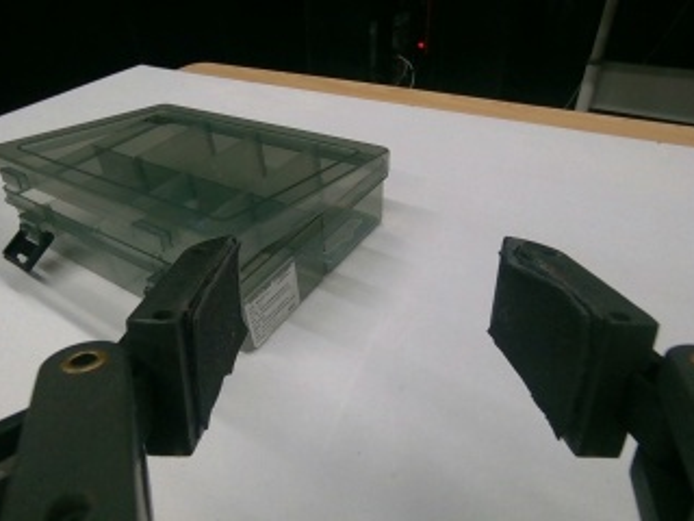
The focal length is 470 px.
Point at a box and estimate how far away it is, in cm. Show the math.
Position in the image: (150, 179)
Opposite edges: (5, 185), (347, 252)
Size in pixels = √((347 - 5)² + (252 - 185)²) = 349 px
Physical size ≈ 20.3 cm
Depth = focal length × physical size / size in pixels = 470 × 20.3 / 349 = 27.3 cm
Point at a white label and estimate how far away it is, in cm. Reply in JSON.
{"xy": [272, 305], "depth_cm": 21.7}
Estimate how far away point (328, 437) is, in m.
0.18
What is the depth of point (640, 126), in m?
0.42
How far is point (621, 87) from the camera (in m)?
1.44
